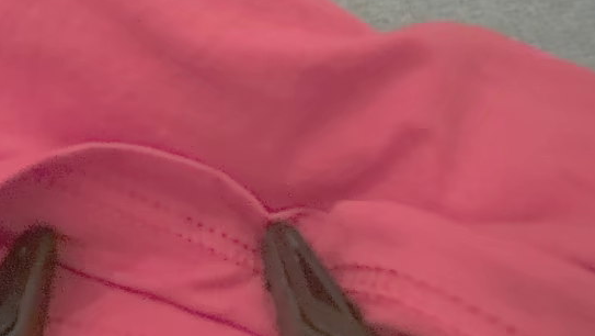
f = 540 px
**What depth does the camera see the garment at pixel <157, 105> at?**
Approx. 3.6 in

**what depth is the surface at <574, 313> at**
Approx. 3.4 in

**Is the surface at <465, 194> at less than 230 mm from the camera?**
Yes

